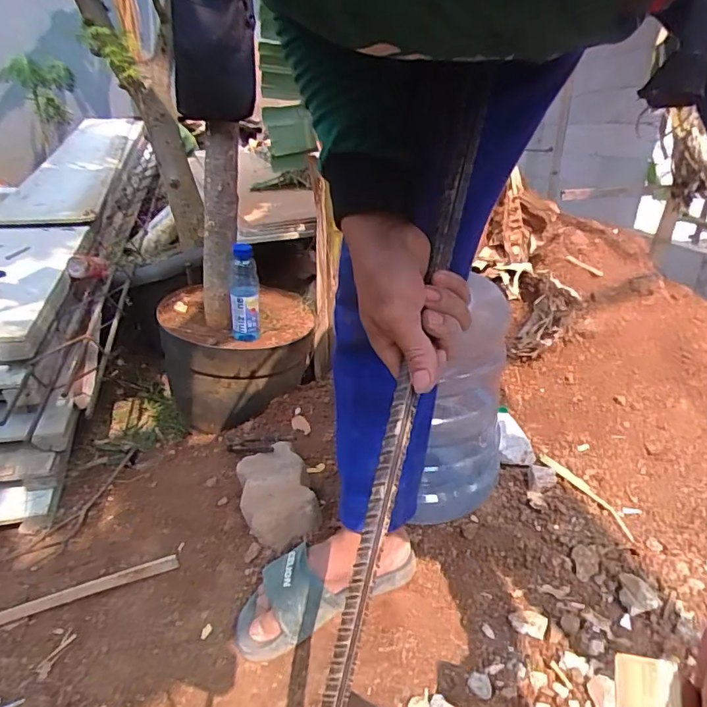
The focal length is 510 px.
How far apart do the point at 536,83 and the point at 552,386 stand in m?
0.741

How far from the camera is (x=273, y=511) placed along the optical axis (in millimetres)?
802

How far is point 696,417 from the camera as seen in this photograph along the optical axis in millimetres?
1026

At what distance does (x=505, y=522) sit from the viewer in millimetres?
831

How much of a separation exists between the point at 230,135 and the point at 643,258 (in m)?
1.344

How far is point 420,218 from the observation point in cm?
40.8

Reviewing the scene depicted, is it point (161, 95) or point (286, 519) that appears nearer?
point (286, 519)

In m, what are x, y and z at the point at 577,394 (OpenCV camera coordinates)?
(0.479, 0.088, 1.080)

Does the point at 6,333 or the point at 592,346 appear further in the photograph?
the point at 592,346

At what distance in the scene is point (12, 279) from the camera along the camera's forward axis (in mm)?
1151

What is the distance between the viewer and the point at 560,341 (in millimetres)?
1170

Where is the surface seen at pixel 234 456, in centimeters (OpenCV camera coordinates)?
(-25.5, 22.1, 108.4)

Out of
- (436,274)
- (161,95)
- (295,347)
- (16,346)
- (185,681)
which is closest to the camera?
(436,274)

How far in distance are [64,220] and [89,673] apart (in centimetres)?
129.9

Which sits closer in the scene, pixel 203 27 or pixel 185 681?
pixel 185 681

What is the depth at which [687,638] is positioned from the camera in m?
0.610

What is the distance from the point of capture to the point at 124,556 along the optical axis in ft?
2.922

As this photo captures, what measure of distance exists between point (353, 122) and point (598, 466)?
0.789 m

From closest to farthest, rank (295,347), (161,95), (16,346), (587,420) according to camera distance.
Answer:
1. (16,346)
2. (587,420)
3. (295,347)
4. (161,95)

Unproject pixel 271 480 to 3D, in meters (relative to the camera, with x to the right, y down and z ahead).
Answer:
(-0.141, 0.218, 0.867)

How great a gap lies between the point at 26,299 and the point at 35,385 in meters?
0.218

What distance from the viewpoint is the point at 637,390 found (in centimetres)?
107.9

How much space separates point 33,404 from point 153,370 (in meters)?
0.578
